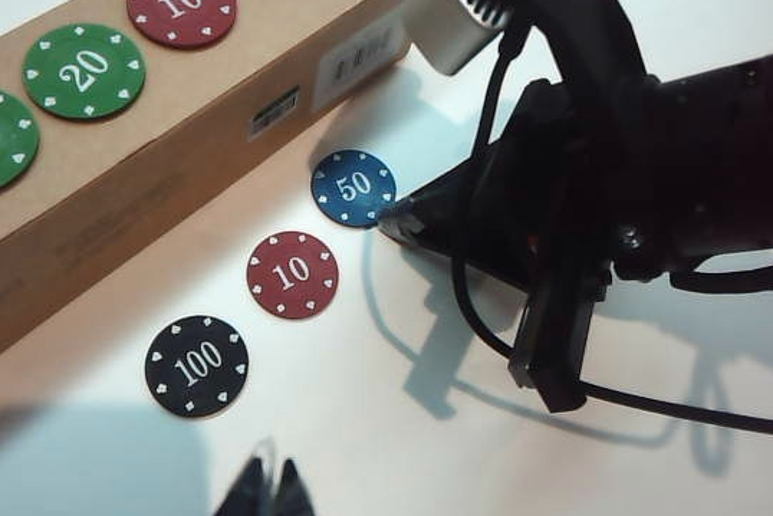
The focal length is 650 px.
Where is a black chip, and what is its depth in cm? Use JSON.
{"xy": [198, 365], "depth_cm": 24.8}
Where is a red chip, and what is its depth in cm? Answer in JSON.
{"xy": [292, 273], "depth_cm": 27.0}
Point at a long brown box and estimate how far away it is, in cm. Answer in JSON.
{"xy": [78, 164], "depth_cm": 20.5}
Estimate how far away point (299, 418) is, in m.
0.248
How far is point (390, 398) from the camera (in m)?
0.257
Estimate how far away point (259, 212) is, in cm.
28.1
